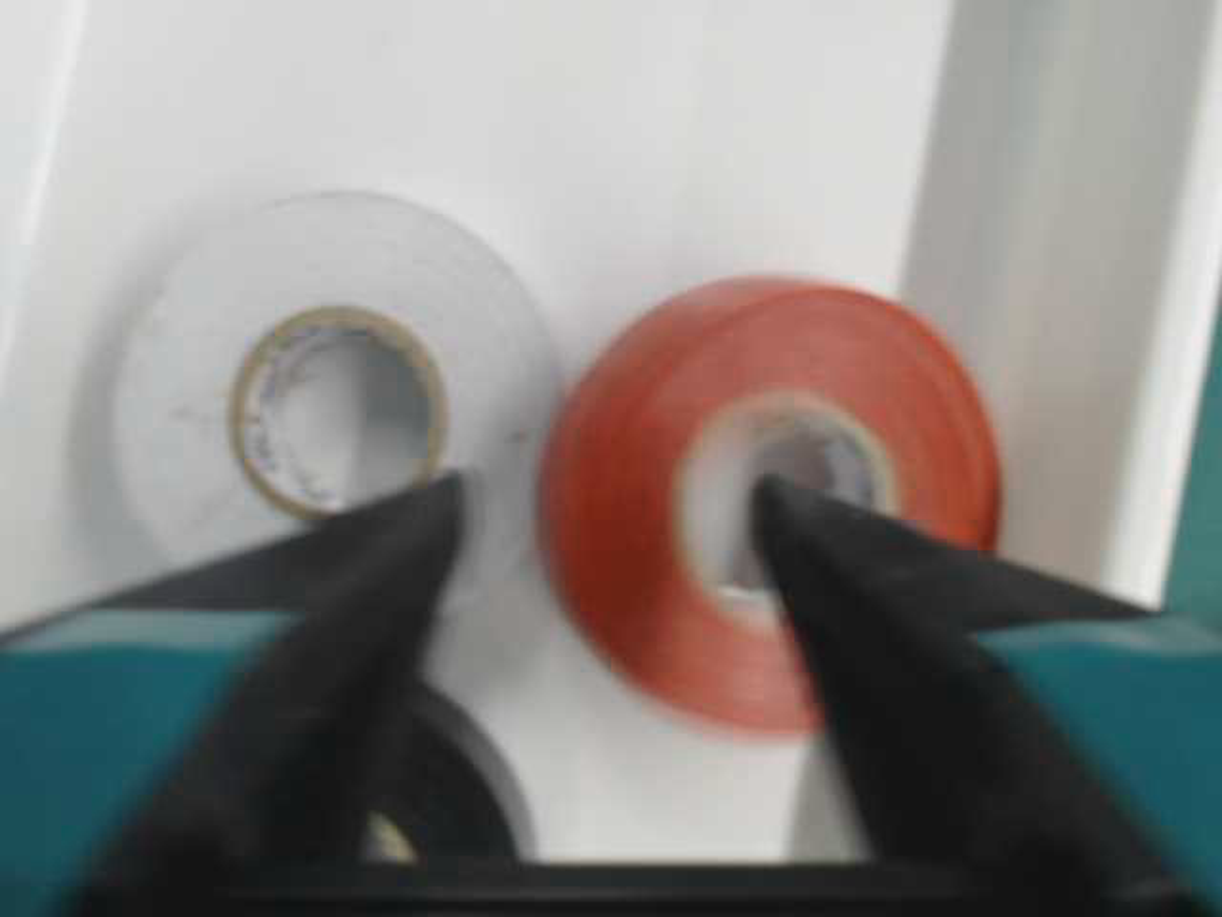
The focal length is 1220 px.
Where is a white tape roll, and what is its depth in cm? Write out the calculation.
Pixel: (340, 348)
Edges: (122, 365), (556, 401)
Span in the image = sqrt((556 - 122)^2 + (401 - 365)^2) = 435 px
True span ≈ 7.2 cm
Depth = focal length * true span / span in the image = 1220 * 7.2 / 435 = 20.2 cm
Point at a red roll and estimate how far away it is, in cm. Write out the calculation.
Pixel: (825, 383)
Edges: (603, 652), (920, 320)
Span in the image = sqrt((920 - 603)^2 + (652 - 320)^2) = 459 px
True span ≈ 7.0 cm
Depth = focal length * true span / span in the image = 1220 * 7.0 / 459 = 18.6 cm
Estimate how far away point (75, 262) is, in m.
0.223
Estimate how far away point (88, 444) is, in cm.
22.2
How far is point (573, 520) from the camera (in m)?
0.182
